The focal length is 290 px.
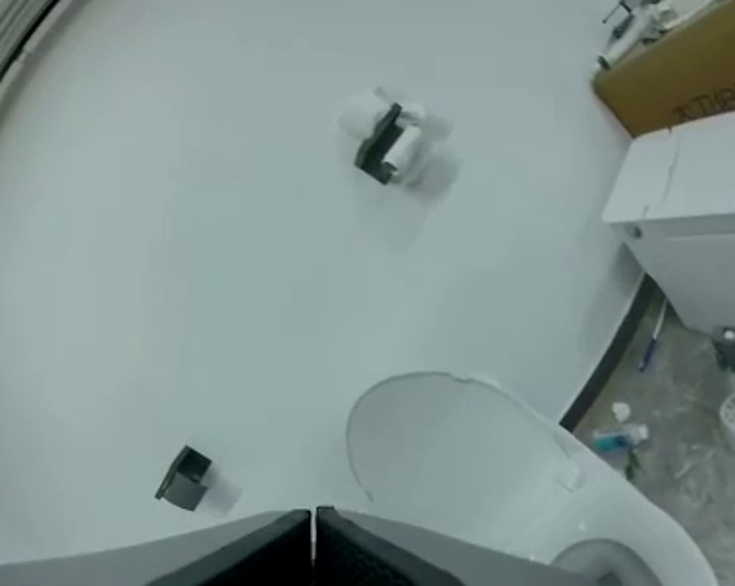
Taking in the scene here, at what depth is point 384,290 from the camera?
2.558ft

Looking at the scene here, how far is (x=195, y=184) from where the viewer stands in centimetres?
70.6

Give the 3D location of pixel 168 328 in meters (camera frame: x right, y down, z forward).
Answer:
(-0.547, 0.077, 0.690)

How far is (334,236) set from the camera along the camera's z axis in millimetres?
761

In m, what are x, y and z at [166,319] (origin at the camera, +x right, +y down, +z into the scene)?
(-0.551, 0.049, 0.690)

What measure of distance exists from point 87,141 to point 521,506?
1496 millimetres

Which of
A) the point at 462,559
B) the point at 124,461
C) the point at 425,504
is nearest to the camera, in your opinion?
the point at 462,559

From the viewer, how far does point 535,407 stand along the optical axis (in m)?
0.85

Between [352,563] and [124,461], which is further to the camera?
[124,461]

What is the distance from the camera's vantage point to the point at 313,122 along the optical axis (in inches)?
29.67

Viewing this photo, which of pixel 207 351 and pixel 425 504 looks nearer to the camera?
pixel 425 504

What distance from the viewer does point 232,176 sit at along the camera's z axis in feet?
2.37

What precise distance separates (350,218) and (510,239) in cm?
45.4

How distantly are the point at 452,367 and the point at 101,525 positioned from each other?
1486 mm

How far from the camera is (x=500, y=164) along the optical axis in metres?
0.83

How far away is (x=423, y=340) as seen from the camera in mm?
796

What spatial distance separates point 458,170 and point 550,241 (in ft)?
1.14

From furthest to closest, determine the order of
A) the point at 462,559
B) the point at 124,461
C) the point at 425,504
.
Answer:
the point at 124,461 → the point at 425,504 → the point at 462,559

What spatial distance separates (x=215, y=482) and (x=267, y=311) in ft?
1.92

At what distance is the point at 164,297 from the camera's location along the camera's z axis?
2.265ft

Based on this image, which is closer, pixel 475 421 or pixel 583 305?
pixel 475 421

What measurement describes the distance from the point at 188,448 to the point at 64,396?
1.681 ft

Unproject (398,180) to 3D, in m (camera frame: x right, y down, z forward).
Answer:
(0.085, -0.298, 0.786)
